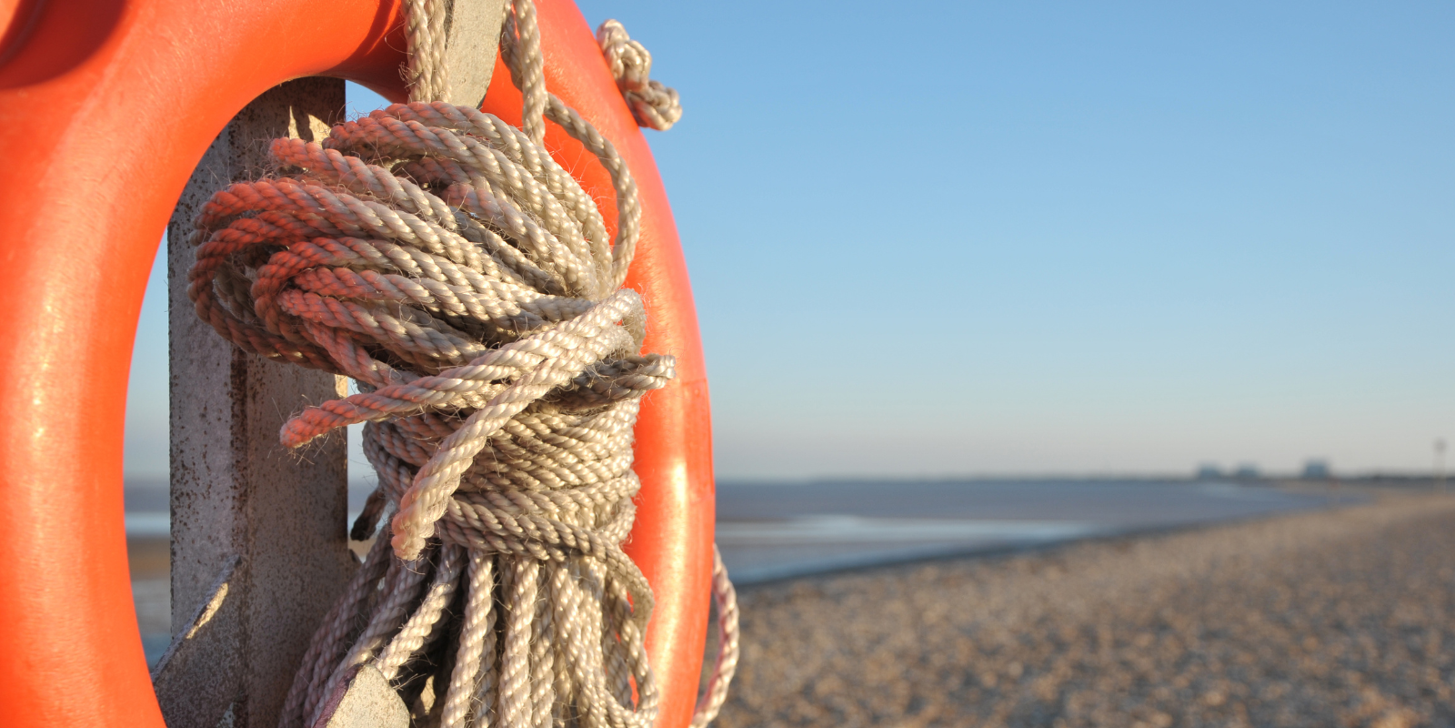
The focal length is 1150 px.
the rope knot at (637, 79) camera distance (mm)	560
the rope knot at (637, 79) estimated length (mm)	60
